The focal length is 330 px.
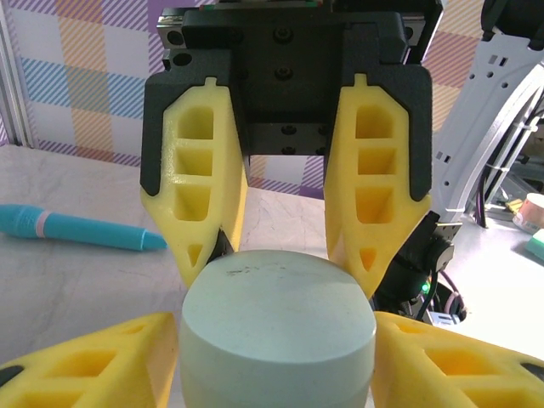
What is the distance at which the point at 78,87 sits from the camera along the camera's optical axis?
0.697 meters

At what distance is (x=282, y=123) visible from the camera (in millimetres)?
141

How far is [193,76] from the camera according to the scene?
102 mm

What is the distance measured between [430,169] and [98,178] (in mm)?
651

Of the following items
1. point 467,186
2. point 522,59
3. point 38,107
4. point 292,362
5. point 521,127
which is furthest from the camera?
point 38,107

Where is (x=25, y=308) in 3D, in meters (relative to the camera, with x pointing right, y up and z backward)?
(-0.271, -0.116, -0.370)

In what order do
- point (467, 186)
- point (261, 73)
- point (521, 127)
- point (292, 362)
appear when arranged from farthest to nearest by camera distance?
point (521, 127)
point (467, 186)
point (261, 73)
point (292, 362)

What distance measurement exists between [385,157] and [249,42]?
0.058 metres

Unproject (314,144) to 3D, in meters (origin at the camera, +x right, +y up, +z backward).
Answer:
(0.021, 0.028, -0.151)

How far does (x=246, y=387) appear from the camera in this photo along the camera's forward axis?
0.064 metres

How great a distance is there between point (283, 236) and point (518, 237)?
0.511m

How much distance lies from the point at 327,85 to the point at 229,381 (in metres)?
0.103

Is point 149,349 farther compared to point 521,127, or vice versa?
point 521,127

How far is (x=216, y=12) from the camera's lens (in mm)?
108

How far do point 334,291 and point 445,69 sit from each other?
69.4 cm

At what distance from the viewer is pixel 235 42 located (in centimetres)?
11.0

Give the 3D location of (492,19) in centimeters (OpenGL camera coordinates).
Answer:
(22.3, 18.4, -32.7)

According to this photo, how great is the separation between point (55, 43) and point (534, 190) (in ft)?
4.067

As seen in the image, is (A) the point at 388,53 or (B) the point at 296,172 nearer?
(A) the point at 388,53

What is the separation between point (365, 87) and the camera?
96 millimetres

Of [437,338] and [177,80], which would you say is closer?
[437,338]

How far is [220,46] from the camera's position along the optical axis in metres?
0.111

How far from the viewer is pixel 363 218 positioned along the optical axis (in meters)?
0.102
